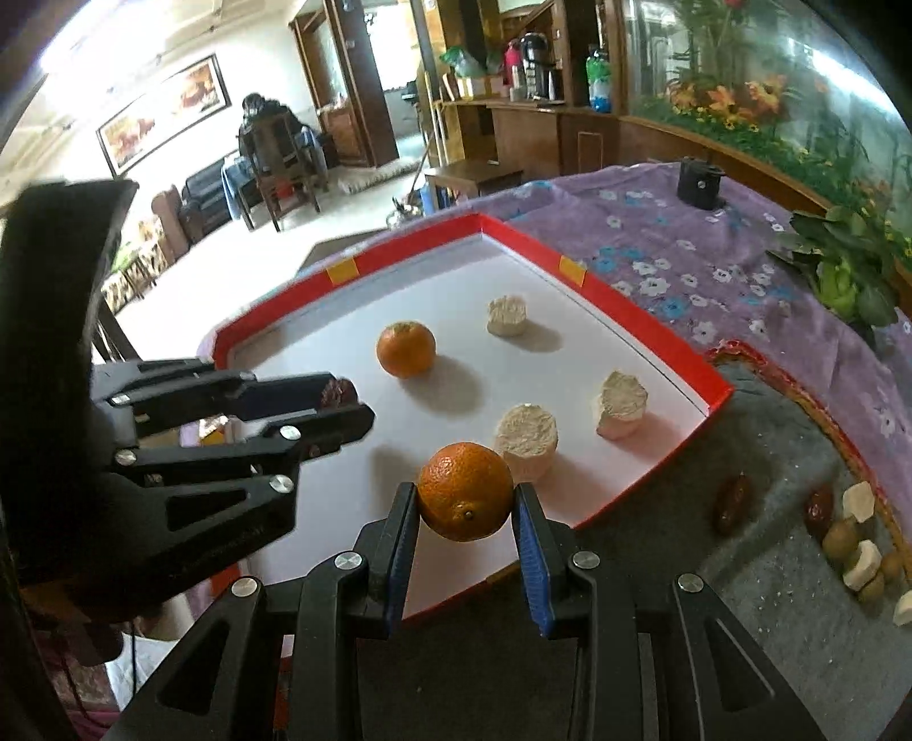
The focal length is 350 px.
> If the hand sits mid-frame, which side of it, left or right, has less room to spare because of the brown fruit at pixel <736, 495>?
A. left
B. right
B.
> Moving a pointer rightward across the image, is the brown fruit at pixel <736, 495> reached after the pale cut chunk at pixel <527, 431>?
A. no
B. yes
B.
